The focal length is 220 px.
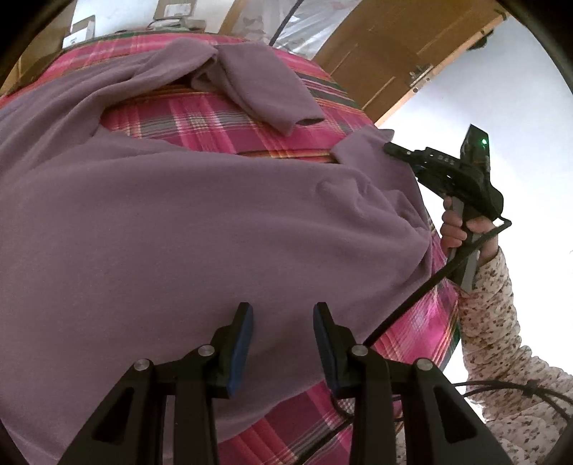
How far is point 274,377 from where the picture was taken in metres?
0.116

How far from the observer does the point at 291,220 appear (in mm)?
160

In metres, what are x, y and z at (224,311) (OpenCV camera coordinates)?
(-0.034, 0.034, 0.118)

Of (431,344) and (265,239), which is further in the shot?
(431,344)

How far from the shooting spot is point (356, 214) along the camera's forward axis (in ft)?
0.609

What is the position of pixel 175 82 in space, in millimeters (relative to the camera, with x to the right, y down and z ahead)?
(-122, -190, 168)

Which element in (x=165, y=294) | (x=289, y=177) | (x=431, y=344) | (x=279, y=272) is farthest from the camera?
(x=431, y=344)

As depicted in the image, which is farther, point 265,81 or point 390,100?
point 390,100

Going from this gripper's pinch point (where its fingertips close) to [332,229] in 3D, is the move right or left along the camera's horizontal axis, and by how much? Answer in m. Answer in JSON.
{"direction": "right", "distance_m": 0.039}

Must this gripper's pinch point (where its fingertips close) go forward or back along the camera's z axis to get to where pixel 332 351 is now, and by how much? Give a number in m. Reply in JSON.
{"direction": "back", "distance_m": 0.050}

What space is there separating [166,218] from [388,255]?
0.185m

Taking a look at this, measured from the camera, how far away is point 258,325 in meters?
0.124

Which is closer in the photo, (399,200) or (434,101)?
(399,200)

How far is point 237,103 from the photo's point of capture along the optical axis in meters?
0.192

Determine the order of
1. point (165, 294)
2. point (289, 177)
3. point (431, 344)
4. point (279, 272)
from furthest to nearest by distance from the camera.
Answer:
point (431, 344) > point (289, 177) > point (279, 272) > point (165, 294)

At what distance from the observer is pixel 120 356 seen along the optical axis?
0.257 feet

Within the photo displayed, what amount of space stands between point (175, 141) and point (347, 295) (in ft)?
0.612

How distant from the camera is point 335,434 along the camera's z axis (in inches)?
4.59

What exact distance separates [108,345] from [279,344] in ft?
0.327

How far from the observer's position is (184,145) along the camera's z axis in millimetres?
152

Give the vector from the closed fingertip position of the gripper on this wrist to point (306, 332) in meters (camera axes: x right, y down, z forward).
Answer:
(0.015, 0.019, 0.005)

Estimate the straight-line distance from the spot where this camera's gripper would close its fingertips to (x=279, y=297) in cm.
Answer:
0.9

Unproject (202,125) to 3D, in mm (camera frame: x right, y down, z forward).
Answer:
(-75, -116, 169)

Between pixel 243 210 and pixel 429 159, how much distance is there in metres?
0.240

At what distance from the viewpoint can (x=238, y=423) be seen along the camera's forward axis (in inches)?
3.70

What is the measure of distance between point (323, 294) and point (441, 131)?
4.325 feet

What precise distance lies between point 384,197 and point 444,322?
0.205 m
